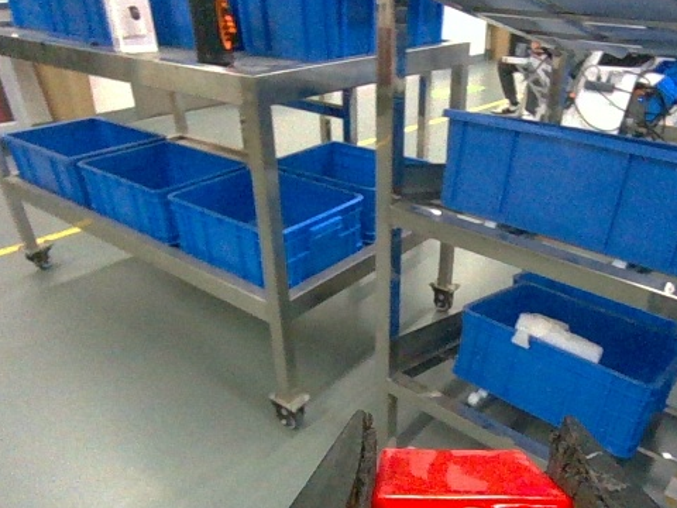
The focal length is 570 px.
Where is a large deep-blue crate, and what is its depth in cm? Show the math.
Pixel: (638, 201)
Edges: (585, 247), (604, 134)
Apparent size = sqrt((604 - 585)**2 + (247 - 134)**2) = 115 px
Actual size ~ 18.0 cm
Depth = focal length * actual size / apparent size = 570 * 18.0 / 115 = 89.2 cm
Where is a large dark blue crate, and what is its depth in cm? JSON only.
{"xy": [333, 236], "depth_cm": 146.0}
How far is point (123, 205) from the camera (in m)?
1.674
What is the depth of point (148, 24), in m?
1.443
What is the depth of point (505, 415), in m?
1.314
